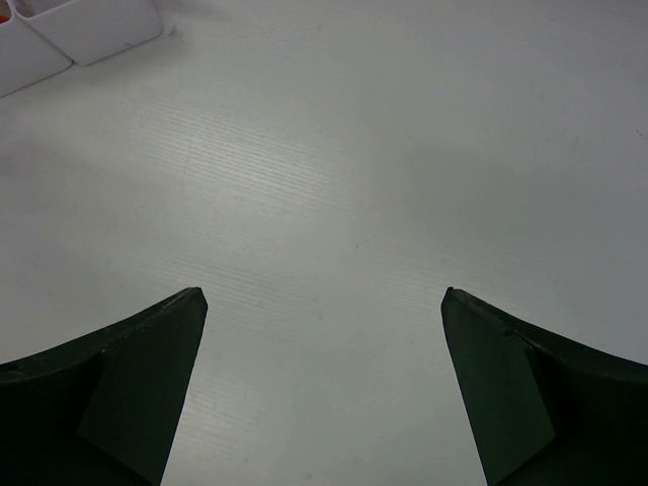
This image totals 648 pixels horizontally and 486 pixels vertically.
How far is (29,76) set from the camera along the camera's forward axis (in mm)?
376

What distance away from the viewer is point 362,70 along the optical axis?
1.201ft

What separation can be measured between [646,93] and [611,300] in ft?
0.60

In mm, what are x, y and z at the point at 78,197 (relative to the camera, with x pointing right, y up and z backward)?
(-227, 41, -371)

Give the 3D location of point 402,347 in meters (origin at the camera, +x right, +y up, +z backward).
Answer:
(0.069, -0.089, -0.335)

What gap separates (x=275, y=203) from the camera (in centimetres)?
35.7

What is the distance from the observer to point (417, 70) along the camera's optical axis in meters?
0.36

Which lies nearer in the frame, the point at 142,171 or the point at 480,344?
the point at 480,344

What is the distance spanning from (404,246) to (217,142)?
19.5cm

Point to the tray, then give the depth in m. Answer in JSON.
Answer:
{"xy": [92, 30], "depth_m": 0.348}

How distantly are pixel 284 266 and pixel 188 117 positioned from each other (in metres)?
0.17

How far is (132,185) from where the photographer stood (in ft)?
1.21

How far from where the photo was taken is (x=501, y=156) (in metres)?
0.35

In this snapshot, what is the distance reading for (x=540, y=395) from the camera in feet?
0.27

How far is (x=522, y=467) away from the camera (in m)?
0.09

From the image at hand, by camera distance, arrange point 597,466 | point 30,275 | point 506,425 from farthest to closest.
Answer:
1. point 30,275
2. point 506,425
3. point 597,466

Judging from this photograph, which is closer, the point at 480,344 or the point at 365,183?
the point at 480,344

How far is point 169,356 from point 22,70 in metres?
0.39
